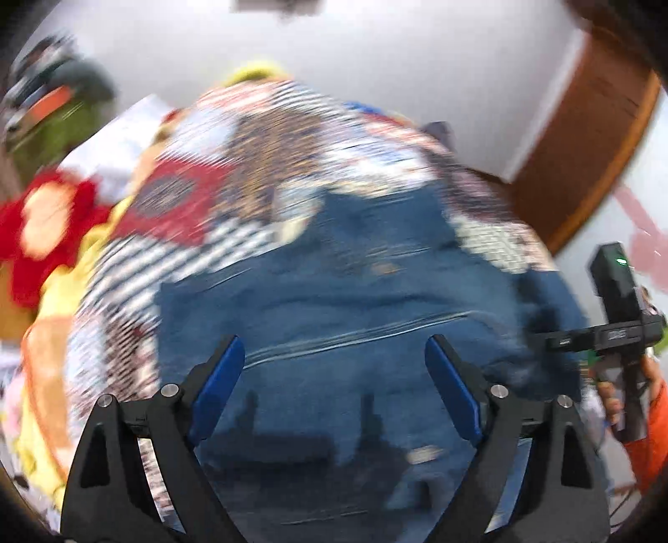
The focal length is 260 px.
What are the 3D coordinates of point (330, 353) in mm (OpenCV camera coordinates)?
(-4, 80, 235)

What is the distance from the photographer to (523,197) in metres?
1.690

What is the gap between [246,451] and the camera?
17.9 cm

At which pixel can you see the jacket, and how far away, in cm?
(334, 292), 27.3 cm

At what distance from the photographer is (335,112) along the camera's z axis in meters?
0.551

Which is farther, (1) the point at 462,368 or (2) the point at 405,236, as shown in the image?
(2) the point at 405,236

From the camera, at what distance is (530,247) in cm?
42.6

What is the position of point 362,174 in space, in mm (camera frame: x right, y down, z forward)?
(43, -145, 374)

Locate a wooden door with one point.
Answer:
(584, 138)

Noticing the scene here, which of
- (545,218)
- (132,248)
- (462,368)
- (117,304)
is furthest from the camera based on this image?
(545,218)

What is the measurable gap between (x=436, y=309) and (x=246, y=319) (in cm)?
21.3

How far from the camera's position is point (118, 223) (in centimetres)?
26.6

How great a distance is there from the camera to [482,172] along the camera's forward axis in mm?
1864

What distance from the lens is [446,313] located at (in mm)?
285

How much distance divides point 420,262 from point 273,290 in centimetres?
18.0

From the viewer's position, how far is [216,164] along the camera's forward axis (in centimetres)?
39.7

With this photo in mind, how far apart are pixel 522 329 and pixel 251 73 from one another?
1.468m

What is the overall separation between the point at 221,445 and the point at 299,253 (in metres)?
0.222

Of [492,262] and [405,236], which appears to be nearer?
[405,236]
